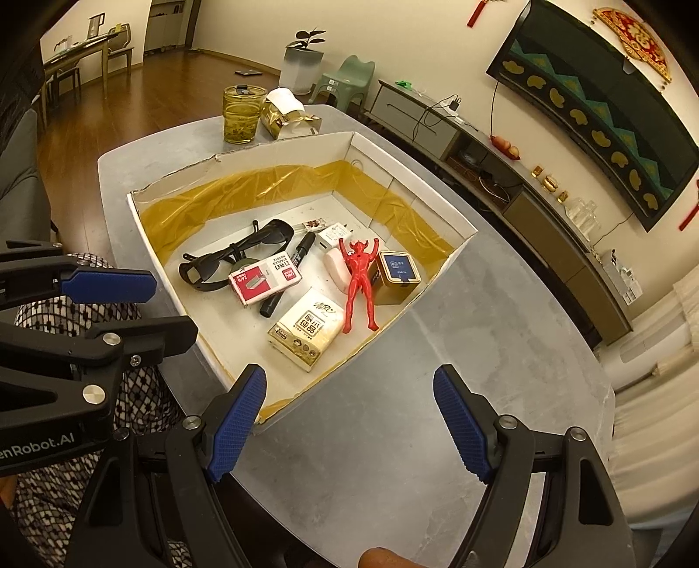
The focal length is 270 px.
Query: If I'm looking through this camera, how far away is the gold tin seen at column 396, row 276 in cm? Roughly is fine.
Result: Roughly 30 centimetres
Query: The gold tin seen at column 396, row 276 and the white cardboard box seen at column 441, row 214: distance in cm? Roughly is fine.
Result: Roughly 10 centimetres
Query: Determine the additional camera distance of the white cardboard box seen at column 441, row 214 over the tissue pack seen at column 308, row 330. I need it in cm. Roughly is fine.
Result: Roughly 5 centimetres
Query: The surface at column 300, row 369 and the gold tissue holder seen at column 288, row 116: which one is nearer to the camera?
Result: The surface at column 300, row 369
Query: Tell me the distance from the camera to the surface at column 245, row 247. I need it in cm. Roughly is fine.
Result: Roughly 29 centimetres
